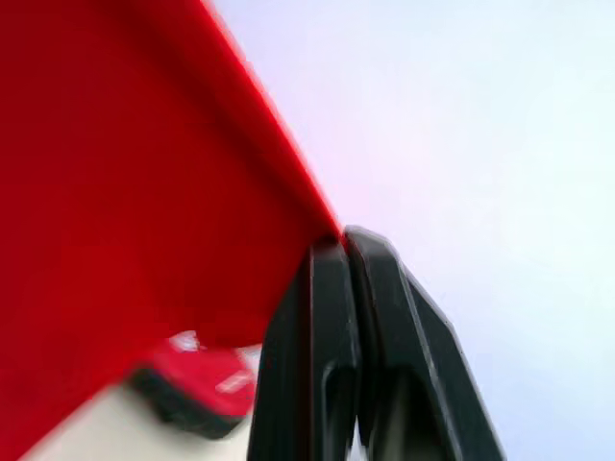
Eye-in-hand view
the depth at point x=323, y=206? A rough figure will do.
78 millimeters

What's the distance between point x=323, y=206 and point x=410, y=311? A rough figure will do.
28 millimeters

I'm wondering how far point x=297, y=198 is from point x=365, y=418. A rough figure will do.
44 millimeters

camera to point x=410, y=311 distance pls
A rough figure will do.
64 millimeters

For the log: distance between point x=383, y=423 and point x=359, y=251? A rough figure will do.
31 millimeters

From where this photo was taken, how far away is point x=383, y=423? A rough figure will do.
61 millimeters

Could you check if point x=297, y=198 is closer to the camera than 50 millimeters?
no

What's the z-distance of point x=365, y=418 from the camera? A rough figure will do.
64 millimeters

